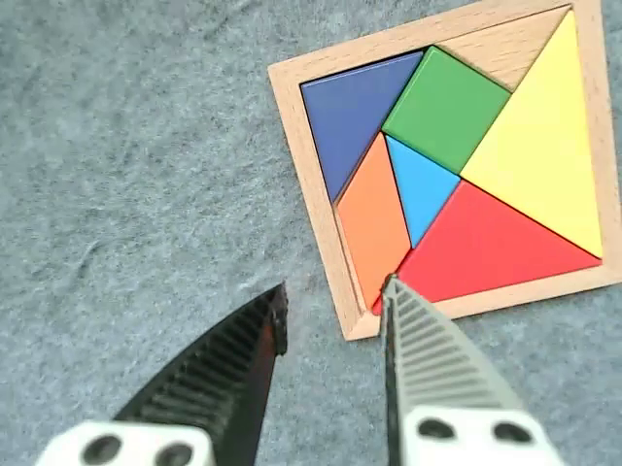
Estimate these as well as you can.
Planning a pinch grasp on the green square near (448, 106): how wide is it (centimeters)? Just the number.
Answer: 3.5
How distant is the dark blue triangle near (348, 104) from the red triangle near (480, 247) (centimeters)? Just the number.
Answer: 7.9
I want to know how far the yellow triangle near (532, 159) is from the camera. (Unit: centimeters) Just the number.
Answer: 17.0
